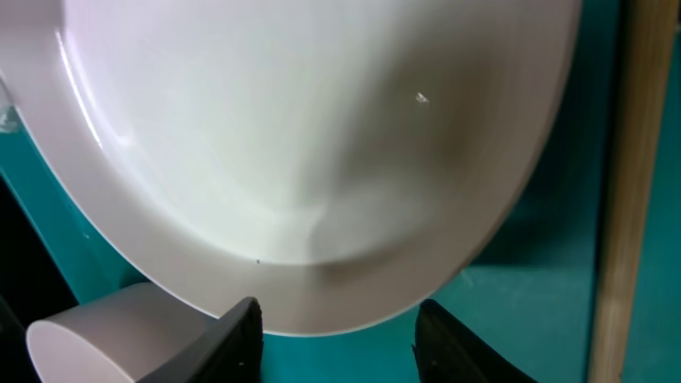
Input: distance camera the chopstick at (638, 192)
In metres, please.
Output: Somewhere near 0.083 metres.
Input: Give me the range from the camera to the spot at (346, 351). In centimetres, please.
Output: 14.2 centimetres.
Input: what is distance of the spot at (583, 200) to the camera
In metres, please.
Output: Depth: 0.088 metres.
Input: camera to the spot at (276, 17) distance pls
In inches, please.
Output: Close to 4.0 inches.
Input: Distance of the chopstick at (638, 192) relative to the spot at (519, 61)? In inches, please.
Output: Best guess: 1.7 inches.
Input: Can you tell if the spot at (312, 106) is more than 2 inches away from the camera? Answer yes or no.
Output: Yes.
